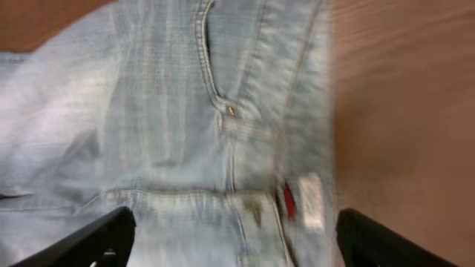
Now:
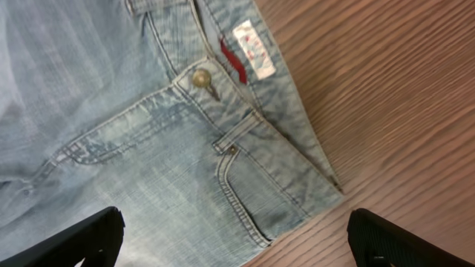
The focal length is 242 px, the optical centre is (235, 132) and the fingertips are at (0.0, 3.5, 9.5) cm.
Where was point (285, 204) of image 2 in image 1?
out of view
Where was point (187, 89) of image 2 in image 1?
[237, 207]
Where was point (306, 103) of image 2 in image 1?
out of view
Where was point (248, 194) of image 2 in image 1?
out of view
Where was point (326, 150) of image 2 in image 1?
out of view
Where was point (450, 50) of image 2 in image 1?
out of view
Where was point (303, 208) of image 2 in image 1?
out of view
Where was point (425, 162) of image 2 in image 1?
out of view
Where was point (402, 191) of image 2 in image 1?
out of view
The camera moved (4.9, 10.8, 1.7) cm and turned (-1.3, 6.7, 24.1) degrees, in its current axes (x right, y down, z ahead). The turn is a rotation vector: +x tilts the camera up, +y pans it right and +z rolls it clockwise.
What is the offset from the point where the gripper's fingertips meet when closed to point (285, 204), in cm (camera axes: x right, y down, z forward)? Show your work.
In image 1: out of view, so can't triangulate
Estimated depth: about 25.5 cm
Right of the camera = (x - centre x) * depth / focal length = (285 - 235) * 25.5 / 242 = 5.3 cm
Down from the camera = (y - centre y) * depth / focal length = (204 - 132) * 25.5 / 242 = 7.6 cm
Offset = (right, down, depth) - fingertips = (5.3, 7.6, 25.5) - (0.0, 3.5, 9.5) = (5.3, 4.1, 16.0) cm
Between the fingers? no
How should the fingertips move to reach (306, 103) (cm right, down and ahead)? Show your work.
In image 1: out of view, so can't triangulate
Estimated depth: about 23.1 cm
Right of the camera = (x - centre x) * depth / focal length = (306 - 235) * 23.1 / 242 = 6.8 cm
Down from the camera = (y - centre y) * depth / focal length = (103 - 132) * 23.1 / 242 = -2.8 cm
Offset = (right, down, depth) - fingertips = (6.8, -2.8, 23.1) - (0.0, 3.5, 9.5) = (6.8, -6.3, 13.6) cm
Between the fingers? no
